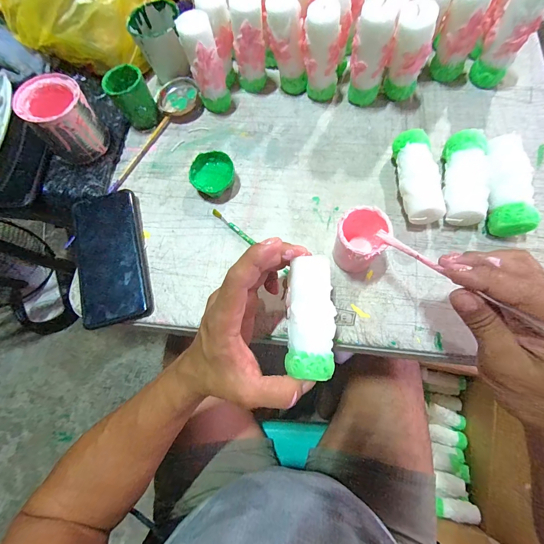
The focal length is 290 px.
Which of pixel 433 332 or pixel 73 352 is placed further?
pixel 73 352

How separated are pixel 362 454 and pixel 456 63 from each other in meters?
0.571

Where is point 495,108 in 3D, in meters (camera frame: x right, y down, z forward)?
(0.300, -0.219, 0.393)

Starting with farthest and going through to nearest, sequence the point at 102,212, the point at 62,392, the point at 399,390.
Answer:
the point at 62,392 → the point at 399,390 → the point at 102,212

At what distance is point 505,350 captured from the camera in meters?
0.206

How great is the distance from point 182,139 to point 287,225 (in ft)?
0.641

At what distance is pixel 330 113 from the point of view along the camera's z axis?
40.5 centimetres

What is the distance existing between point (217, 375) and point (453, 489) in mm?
843

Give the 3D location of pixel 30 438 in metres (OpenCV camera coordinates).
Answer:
(-0.864, 0.596, 1.052)

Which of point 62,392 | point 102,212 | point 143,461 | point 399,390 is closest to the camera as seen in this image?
point 143,461

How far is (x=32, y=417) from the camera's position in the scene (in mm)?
1060

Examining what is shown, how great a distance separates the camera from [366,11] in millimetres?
313

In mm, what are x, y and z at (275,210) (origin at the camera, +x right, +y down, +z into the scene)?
(4, -76, 362)

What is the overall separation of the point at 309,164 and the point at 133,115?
0.802 feet

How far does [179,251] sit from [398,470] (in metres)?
0.445

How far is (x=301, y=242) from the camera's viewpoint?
0.348 m

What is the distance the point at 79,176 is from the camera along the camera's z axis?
38.5 centimetres

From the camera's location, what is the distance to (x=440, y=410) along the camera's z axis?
836mm

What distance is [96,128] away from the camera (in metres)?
0.374

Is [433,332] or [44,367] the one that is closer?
[433,332]

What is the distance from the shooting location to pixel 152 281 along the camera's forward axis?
34.2cm

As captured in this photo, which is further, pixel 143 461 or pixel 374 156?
pixel 374 156

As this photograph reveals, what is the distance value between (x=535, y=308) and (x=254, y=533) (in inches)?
11.91
